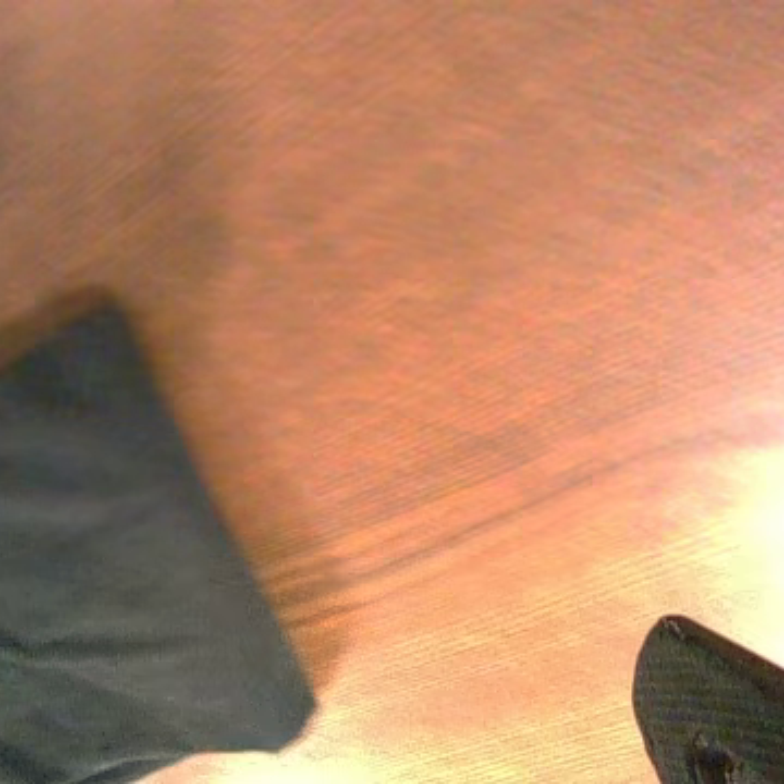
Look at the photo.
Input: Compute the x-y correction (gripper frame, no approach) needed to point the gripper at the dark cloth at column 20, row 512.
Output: 13.3 cm to the left and 11.6 cm down
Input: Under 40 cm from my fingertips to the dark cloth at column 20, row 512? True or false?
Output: true
